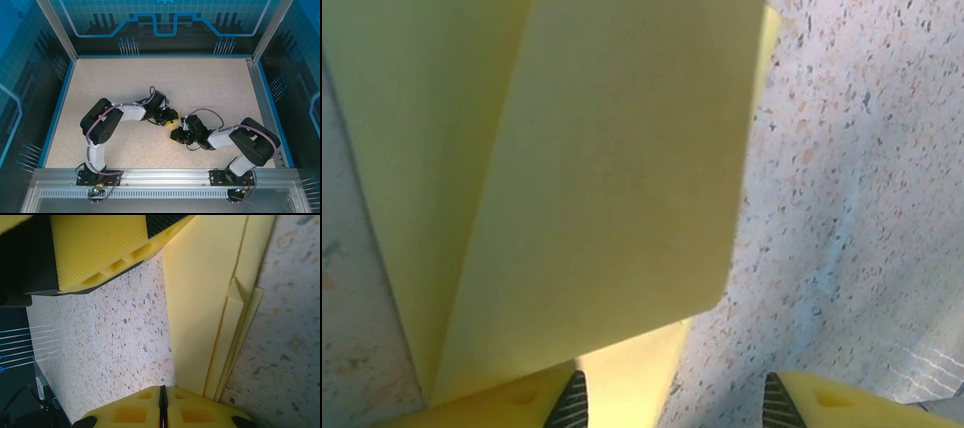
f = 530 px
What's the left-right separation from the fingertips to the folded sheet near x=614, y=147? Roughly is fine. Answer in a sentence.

In the left-right direction, the folded sheet near x=614, y=147 is displaced from the claw by 1 cm left.

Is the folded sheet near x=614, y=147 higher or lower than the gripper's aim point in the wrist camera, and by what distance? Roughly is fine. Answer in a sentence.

For the arm to point straight at the folded sheet near x=614, y=147, its up/down shift in the gripper's own frame is 4 cm up.

